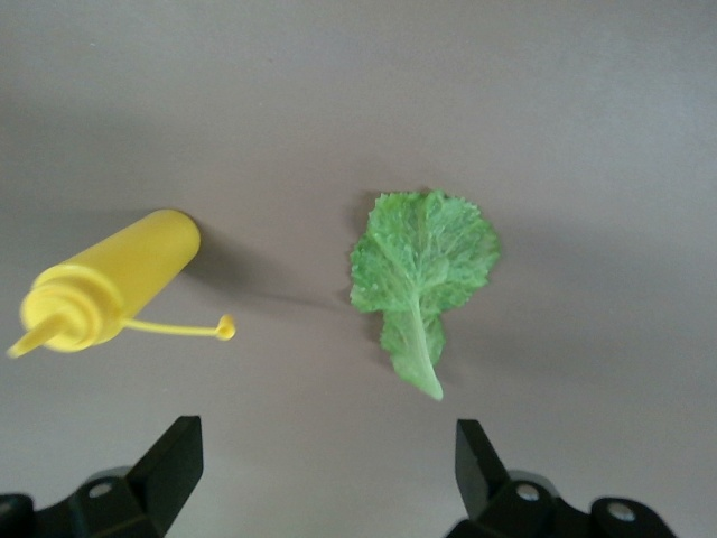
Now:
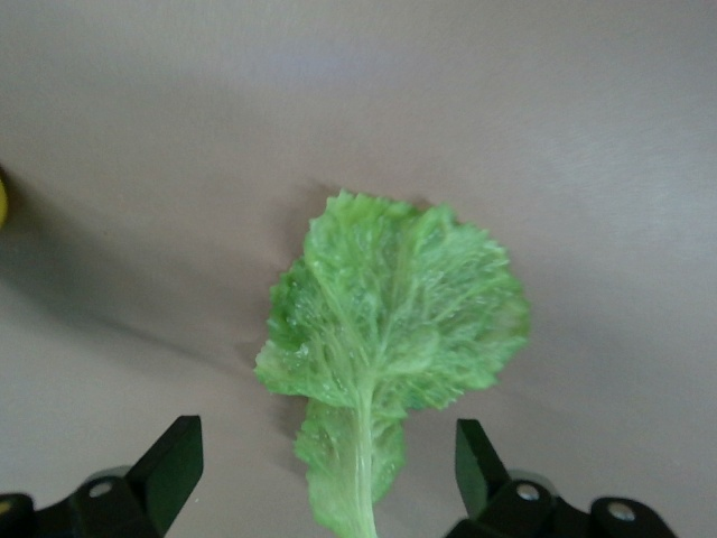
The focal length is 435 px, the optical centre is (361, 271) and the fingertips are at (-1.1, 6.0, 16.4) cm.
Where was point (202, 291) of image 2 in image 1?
[311, 265]
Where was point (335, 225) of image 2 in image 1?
[381, 212]
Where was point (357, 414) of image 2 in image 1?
[413, 314]
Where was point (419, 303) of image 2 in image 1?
[434, 245]
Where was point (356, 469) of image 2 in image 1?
[418, 344]
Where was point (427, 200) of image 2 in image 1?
[428, 187]
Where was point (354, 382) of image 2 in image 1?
[408, 296]
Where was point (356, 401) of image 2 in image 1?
[411, 307]
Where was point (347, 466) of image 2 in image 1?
[413, 344]
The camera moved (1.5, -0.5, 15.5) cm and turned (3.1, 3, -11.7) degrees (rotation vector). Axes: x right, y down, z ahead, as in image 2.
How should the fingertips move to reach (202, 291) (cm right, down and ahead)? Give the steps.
Same point in image 1: (311, 265)
Lens distortion: small
With the camera's turn undone = (311, 265) rotated by (-3.1, -3, 11.7) degrees = (288, 276)
Parallax in x = 288 − 202 = 86 px
Pixels from centre = 288 − 361 = -73 px
Depth = (focal length × move right − pixels from centre × move ahead) ÷ parallax = (435 × 1.5 − (-73) × 15.5) ÷ 86 = (652.5 − (-1131.5)) ÷ 86 = 1784 ÷ 86 = 20.7 cm
Right of the camera = (x − centre x) × depth ÷ focal length = (202 − 361) × 20.7 ÷ 435 = -7.6 cm
Down from the camera = (y − centre y) × depth ÷ focal length = (291 − 271) × 20.7 ÷ 435 = 1.0 cm
From the fingertips = (right, down, depth) − fingertips = (-7.6, 1.0, 20.7) − (-1.1, 6.0, 16.4) = (-6.5, -5.0, 4.3) cm
Between the fingers? no
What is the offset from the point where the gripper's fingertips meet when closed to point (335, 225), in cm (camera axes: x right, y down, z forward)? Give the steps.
Same point in image 1: (381, 212)
Lens distortion: small
With the camera's turn undone = (381, 212) rotated by (-3.1, -3, 11.7) degrees = (367, 239)
Parallax in x = 367 − 335 = 32 px
Pixels from centre = 367 − 361 = 6 px
Depth = (focal length × move right − pixels from centre × move ahead) ÷ parallax = (435 × 1.5 − 6 × 15.5) ÷ 32 = (652.5 − 93) ÷ 32 = 559.5 ÷ 32 = 17.5 cm
Right of the camera = (x − centre x) × depth ÷ focal length = (335 − 361) × 17.5 ÷ 435 = -1.0 cm
Down from the camera = (y − centre y) × depth ÷ focal length = (225 − 271) × 17.5 ÷ 435 = -1.9 cm
From the fingertips = (right, down, depth) − fingertips = (-1.0, -1.9, 17.5) − (-1.1, 6.0, 16.4) = (0.1, -7.9, 1.1) cm
Between the fingers? no
